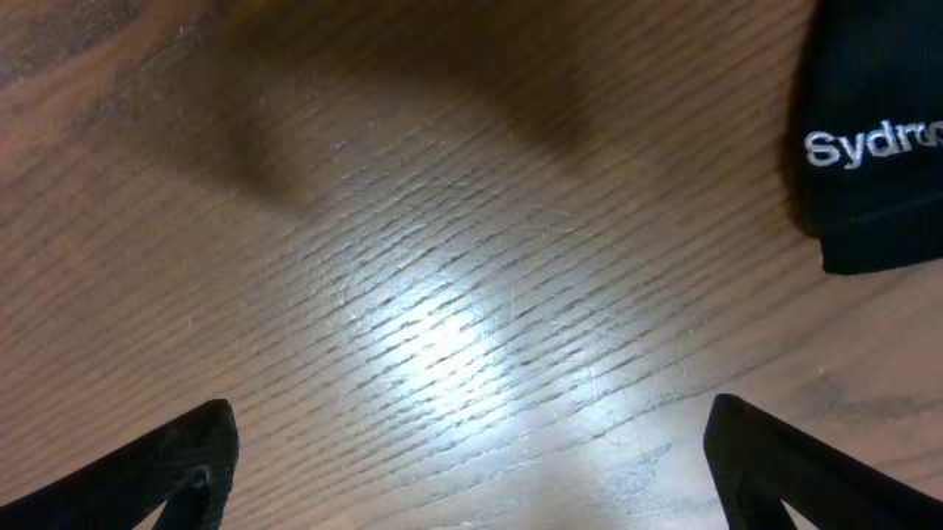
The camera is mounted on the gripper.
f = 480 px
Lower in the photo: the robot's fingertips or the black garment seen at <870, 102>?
The robot's fingertips

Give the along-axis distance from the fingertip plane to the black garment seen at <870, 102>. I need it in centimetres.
5 centimetres

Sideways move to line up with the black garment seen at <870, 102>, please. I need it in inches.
Right by 4 inches

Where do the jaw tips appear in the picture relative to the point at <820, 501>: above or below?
Above

